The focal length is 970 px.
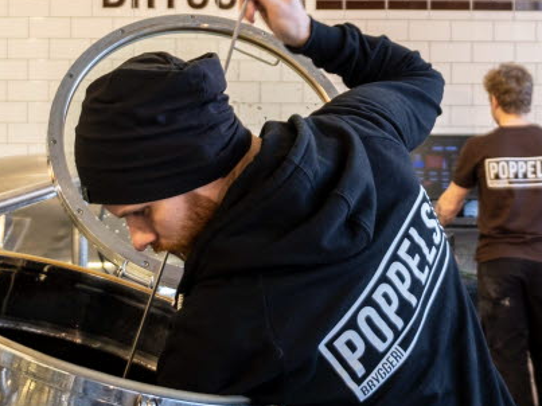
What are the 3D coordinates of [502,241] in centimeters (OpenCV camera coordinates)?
(101, 17, 419)

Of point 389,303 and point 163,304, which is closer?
point 389,303

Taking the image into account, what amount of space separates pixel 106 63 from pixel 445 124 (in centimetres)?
345

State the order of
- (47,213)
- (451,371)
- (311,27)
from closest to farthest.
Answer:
(451,371) → (311,27) → (47,213)

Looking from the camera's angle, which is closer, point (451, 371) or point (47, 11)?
point (451, 371)

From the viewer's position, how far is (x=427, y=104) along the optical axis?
1751 mm

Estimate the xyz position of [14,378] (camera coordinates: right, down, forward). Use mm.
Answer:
(-320, 219, 1227)

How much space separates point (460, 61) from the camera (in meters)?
5.42

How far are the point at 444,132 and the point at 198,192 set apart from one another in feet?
14.2

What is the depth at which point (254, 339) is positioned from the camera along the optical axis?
3.93 ft

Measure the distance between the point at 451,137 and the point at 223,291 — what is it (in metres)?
4.21

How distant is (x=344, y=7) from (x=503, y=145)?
5.40 feet

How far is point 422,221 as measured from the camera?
4.71 ft

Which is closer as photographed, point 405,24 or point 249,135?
point 249,135

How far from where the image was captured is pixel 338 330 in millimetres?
1259

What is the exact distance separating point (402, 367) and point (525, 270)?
116 inches

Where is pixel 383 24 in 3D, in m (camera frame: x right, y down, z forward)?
(0.64, -1.00, 5.42)

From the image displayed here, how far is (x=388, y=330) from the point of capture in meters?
1.31

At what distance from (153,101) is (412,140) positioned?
2.00 feet

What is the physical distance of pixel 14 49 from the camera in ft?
18.0

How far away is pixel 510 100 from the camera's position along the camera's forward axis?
4208 mm

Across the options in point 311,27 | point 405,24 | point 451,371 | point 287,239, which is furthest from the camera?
point 405,24

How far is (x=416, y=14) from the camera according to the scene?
213 inches
